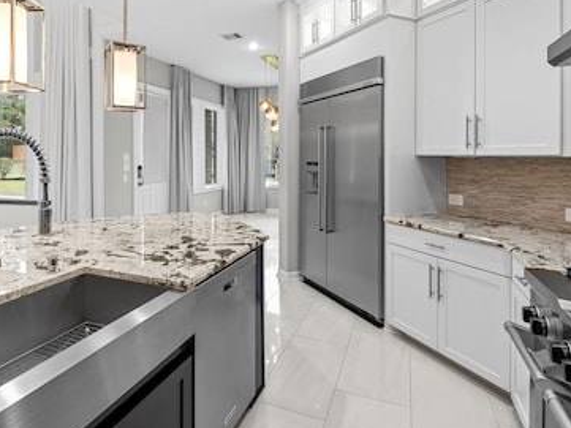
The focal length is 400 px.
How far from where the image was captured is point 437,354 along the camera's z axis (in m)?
2.80

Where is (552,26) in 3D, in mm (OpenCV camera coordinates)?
(1414, -1022, 2160)

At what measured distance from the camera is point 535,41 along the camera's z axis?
2239 millimetres

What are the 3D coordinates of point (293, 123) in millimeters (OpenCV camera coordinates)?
(59, -935, 3949)

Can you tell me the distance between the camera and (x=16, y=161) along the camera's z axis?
509 centimetres

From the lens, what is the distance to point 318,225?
3.71 meters

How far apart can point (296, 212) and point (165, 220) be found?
1.83 meters

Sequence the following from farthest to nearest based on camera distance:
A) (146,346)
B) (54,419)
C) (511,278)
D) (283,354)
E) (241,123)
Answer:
1. (241,123)
2. (283,354)
3. (511,278)
4. (146,346)
5. (54,419)

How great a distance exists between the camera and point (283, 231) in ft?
13.6

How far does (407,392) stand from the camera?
2.40 m

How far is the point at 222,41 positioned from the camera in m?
5.13

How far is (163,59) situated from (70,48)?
1728 mm

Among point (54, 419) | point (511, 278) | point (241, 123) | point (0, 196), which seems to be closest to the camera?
point (54, 419)

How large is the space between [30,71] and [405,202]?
4653 millimetres

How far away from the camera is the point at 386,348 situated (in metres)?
2.88

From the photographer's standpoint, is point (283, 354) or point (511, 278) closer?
point (511, 278)

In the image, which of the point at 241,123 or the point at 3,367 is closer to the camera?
the point at 3,367

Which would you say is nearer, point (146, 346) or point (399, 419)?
point (146, 346)

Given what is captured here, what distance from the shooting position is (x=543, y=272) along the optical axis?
164 cm

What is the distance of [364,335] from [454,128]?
159 cm

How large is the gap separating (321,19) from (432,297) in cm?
254

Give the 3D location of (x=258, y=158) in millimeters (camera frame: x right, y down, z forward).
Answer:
(-637, -1261, 8562)

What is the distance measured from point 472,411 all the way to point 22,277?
220 centimetres
